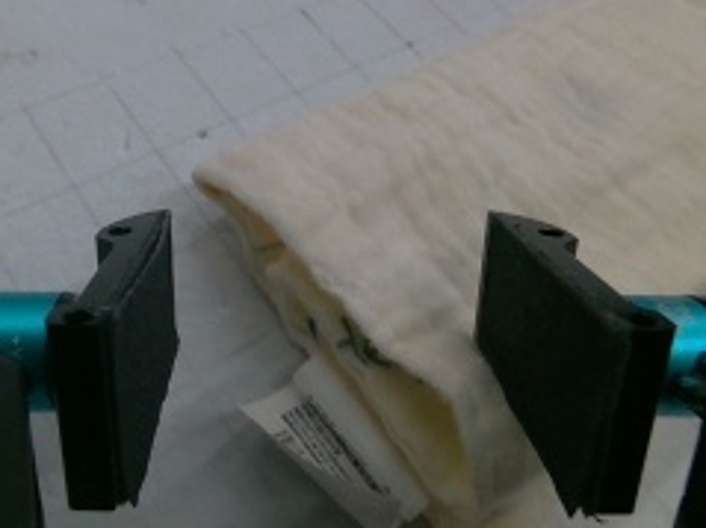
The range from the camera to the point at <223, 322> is 12 centimetres.
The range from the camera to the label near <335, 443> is 9 centimetres.
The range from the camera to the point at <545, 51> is 15 centimetres.
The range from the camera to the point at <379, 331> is 9 centimetres.
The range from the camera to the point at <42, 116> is 13 centimetres.
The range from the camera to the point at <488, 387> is 9 centimetres.
